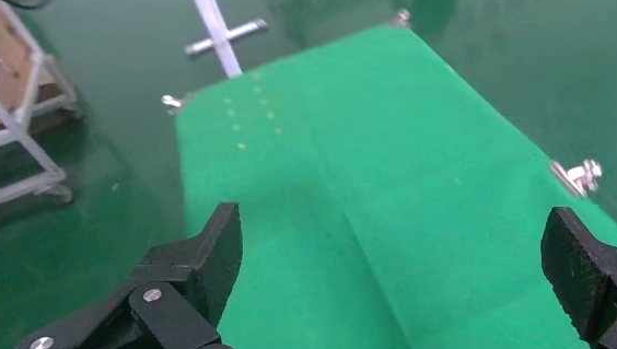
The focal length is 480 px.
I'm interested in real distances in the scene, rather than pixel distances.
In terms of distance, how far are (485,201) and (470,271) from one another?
0.130m

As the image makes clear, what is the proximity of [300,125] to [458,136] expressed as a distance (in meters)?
0.343

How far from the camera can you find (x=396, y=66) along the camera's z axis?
1.052 m

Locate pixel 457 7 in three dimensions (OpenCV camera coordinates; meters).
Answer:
(0.793, -0.889, 2.483)

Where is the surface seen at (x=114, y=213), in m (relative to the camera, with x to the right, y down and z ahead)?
(-0.765, 0.159, 1.995)

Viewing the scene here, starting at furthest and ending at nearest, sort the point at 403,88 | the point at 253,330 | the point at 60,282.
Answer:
1. the point at 60,282
2. the point at 403,88
3. the point at 253,330

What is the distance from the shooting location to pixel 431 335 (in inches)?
24.08

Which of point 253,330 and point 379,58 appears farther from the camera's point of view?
point 379,58

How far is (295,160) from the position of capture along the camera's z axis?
3.145ft

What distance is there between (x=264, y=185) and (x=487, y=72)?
4.866ft

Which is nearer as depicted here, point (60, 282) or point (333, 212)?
point (333, 212)

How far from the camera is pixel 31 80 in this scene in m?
2.222

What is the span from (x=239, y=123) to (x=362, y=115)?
30.2 cm

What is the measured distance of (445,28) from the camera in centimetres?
238.4

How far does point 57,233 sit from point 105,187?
0.841 feet

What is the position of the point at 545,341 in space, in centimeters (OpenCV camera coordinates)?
(29.2, 20.7, 55.0)

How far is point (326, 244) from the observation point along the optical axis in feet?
2.580

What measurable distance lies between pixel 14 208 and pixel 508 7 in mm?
2503

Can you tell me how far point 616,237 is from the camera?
568 millimetres

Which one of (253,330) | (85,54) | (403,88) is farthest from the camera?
(85,54)

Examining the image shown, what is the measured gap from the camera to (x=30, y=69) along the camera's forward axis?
228.1 centimetres

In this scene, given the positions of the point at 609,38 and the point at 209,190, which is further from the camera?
the point at 609,38

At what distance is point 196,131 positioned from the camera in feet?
3.791
